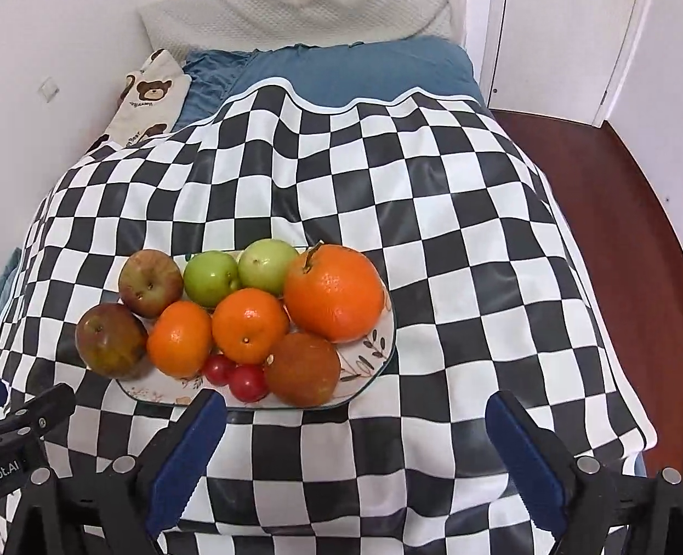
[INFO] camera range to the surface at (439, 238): 30.5 centimetres.
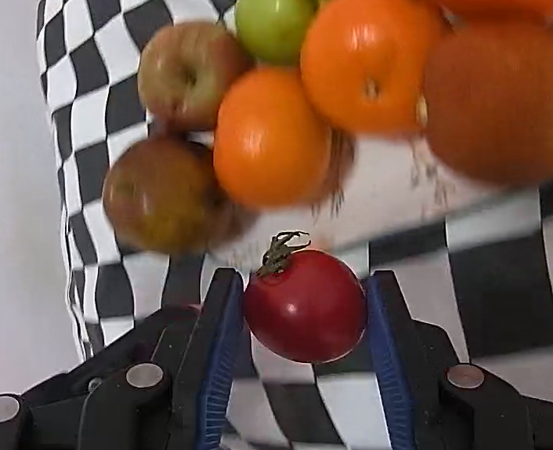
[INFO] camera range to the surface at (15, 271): 101.3 centimetres.
